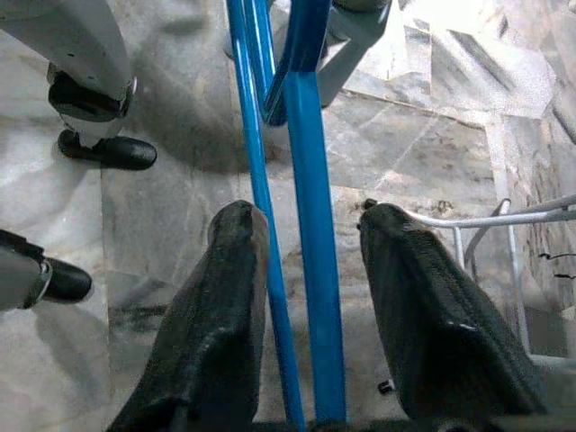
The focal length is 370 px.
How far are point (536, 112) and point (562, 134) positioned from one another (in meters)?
0.144

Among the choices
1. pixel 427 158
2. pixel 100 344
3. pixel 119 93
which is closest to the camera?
pixel 119 93

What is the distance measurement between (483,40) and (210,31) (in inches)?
37.59

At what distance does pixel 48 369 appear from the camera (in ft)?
2.127

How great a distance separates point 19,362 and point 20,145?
0.395m

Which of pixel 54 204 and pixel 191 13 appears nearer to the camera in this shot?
pixel 54 204

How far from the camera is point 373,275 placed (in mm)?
91

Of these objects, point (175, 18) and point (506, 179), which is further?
point (506, 179)

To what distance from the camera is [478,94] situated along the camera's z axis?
3.874ft

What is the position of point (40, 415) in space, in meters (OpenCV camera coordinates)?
(-0.434, 0.360, 0.640)

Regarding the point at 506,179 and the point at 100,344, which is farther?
the point at 506,179

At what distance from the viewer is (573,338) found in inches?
45.16

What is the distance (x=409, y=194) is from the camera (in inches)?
39.26

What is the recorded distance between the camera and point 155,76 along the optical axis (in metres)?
0.803

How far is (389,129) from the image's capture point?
1.008 metres

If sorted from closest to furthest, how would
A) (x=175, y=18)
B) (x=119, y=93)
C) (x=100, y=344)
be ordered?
1. (x=119, y=93)
2. (x=100, y=344)
3. (x=175, y=18)

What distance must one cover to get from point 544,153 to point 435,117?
49.0 cm

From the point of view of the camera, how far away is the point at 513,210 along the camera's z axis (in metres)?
1.144

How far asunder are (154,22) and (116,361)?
2.385ft

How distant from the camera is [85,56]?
359 mm

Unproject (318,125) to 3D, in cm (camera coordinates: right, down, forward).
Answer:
(1.1, -3.1, 13.3)

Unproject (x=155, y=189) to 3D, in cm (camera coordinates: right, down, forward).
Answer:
(-27.4, -4.4, 75.2)

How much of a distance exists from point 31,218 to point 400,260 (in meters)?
0.785
